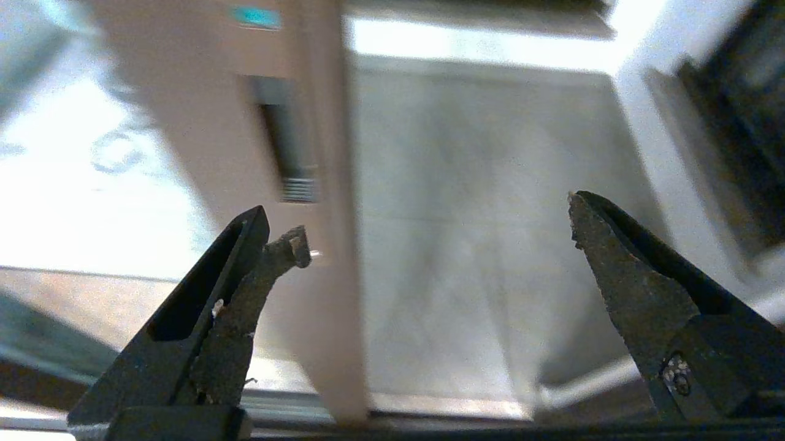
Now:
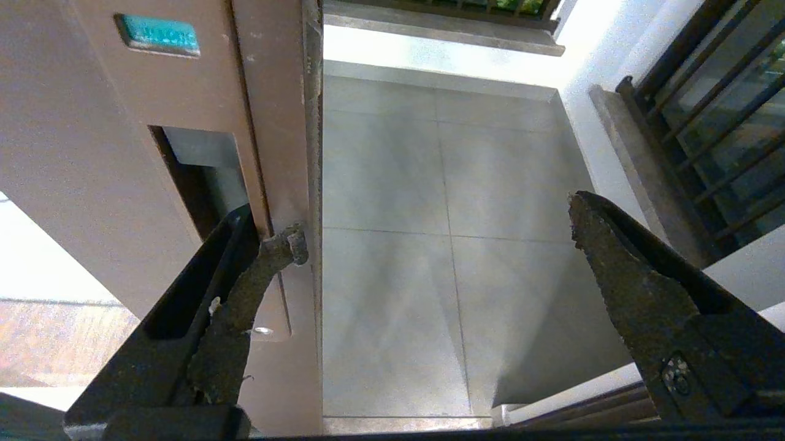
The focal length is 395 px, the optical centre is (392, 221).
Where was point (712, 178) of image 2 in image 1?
[781, 162]
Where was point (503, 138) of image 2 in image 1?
[550, 125]
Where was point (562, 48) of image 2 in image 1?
[613, 30]
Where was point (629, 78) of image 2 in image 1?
[689, 59]
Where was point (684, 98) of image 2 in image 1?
[751, 76]
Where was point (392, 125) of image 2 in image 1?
[438, 115]
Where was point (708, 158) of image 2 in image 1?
[777, 141]
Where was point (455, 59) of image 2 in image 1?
[502, 48]
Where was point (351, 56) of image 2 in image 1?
[396, 50]
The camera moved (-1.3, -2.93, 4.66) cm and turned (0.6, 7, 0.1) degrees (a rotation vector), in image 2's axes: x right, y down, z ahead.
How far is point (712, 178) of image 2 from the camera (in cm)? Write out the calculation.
In image 1: (781, 162)
Lens distortion: too large to triangulate
Depth ≈ 121.7 cm
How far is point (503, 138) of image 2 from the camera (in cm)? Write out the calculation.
In image 1: (550, 125)
Lens distortion: small
With the camera's turn undone = (550, 125) rotated by (-0.6, -7, -0.1) degrees = (496, 133)
Parallax in x = 496 - 503 = -7 px, too small to triangulate
Depth ≈ 160.8 cm
